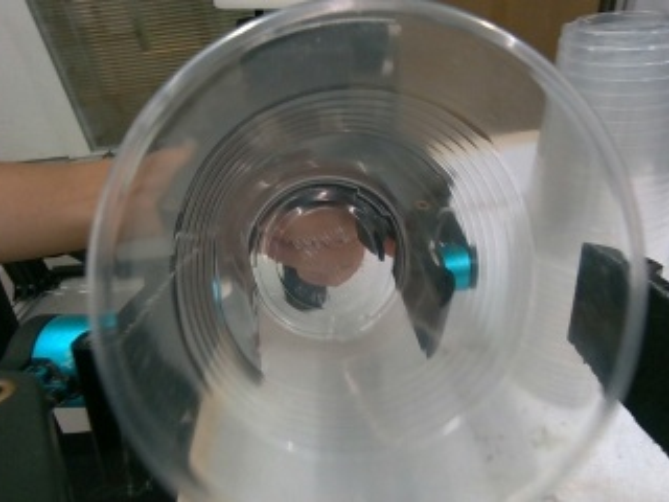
[request] Camera-wise, the spot at pixel (665, 419) or the spot at pixel (95, 53), which is closer?
[reply] The spot at pixel (665, 419)
[request] What's the distance to the spot at pixel (624, 86) from the camera position?
[reply] 15.8 cm
[request] Can you measure the spot at pixel (659, 350) to the spot at pixel (624, 86)?
[reply] 12.4 cm
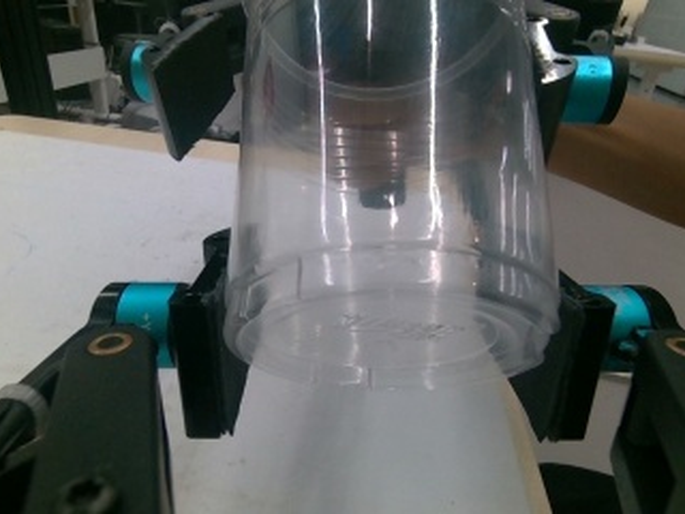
[request] Camera-wise, the spot at pixel (67, 176) or the spot at pixel (210, 356), which is closer?
[reply] The spot at pixel (210, 356)
[request] What's the distance to the spot at pixel (240, 343) from the camera position?
[reply] 8.5 cm
[request] Can you measure the spot at pixel (621, 476) to the spot at pixel (204, 178)?
[reply] 43.3 cm
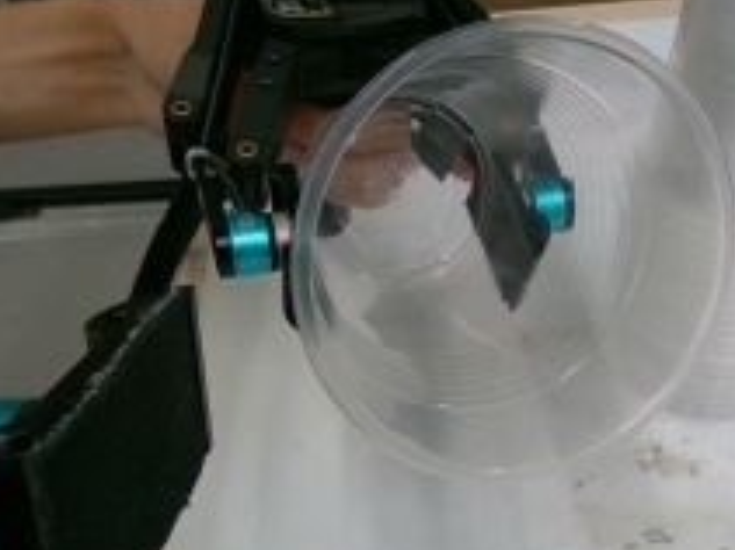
[request] Camera-wise, the spot at pixel (189, 95) or the spot at pixel (127, 426), which is closer?
[reply] The spot at pixel (127, 426)
[request] What's the distance to the spot at pixel (102, 238) from the camera position?
[reply] 164.1 cm
[request] Can you measure the spot at pixel (517, 207) to the spot at pixel (189, 95)?
[reply] 9.1 cm
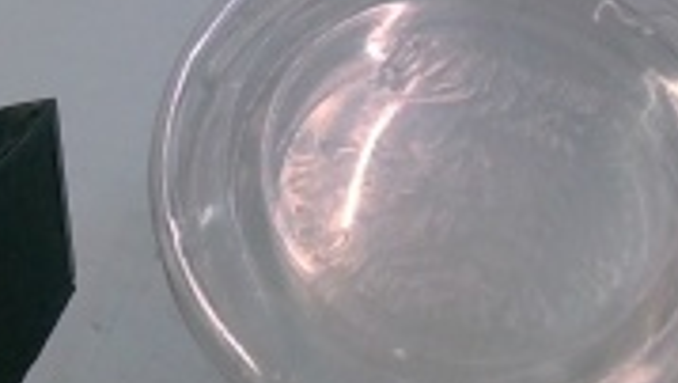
[request] Camera-wise, the spot at pixel (604, 24) or the spot at pixel (142, 130), which is closer?
[reply] The spot at pixel (604, 24)
[request] What's the distance to the spot at pixel (96, 271) from the camera position?
[reply] 25.5 cm
[request] Can you measure the spot at pixel (89, 81) to the spot at pixel (96, 271)?
[reply] 7.1 cm
